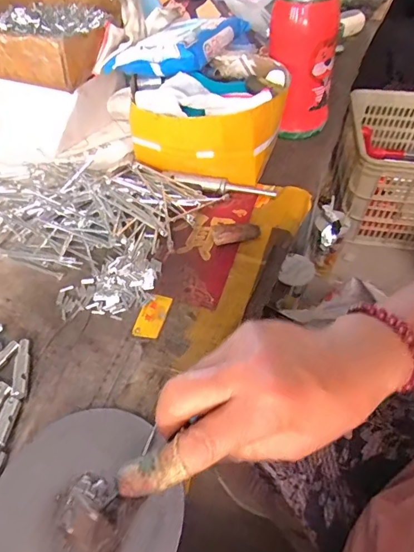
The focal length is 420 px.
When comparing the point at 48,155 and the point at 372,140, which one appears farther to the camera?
the point at 372,140

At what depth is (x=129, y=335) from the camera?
0.380m

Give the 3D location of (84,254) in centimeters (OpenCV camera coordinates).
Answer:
(-12.7, -2.2, 43.8)

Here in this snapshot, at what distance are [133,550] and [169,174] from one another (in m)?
0.364

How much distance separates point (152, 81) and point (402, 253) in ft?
3.103

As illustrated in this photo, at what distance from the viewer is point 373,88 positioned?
1206 millimetres

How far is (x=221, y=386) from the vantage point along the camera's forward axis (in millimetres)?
238

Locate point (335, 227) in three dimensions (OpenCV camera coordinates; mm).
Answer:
(303, -115, 997)

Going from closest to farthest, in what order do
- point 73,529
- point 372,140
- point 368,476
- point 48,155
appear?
1. point 73,529
2. point 368,476
3. point 48,155
4. point 372,140

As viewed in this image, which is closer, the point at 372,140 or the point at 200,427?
the point at 200,427

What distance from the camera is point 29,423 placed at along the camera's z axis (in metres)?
0.326

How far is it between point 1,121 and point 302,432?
0.580 metres

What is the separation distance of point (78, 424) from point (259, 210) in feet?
0.930

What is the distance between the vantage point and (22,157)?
0.587 metres

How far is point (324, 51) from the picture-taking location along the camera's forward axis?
469mm

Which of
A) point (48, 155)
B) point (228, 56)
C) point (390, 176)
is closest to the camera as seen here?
point (228, 56)

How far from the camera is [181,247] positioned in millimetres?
442

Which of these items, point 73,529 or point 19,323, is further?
point 19,323

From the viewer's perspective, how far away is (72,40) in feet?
1.463

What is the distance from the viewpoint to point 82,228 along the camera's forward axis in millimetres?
450

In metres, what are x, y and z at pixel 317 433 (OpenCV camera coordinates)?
(0.064, 0.092, 0.253)

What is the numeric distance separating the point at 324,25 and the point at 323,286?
767mm

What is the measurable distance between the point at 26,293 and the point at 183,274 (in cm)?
15.4
